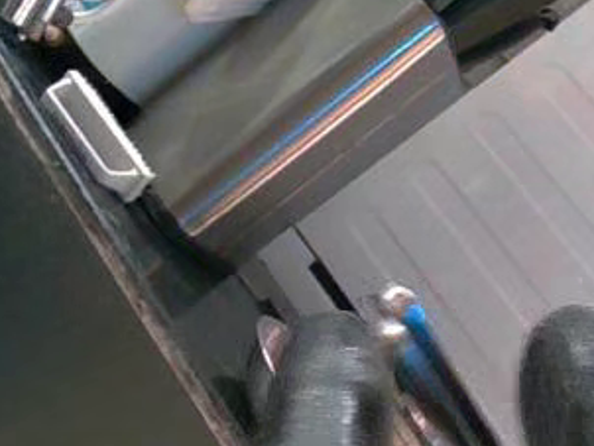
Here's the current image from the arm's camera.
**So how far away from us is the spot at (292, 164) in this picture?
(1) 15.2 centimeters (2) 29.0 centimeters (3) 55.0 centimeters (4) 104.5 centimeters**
3

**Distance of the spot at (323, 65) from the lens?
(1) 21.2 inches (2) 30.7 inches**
1

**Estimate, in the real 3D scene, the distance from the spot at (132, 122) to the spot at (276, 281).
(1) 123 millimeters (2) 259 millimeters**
2

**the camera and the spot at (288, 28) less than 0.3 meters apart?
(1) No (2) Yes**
1

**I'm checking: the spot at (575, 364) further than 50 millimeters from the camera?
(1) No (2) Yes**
2

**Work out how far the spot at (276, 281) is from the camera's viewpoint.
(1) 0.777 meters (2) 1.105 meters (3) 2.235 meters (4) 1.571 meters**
1

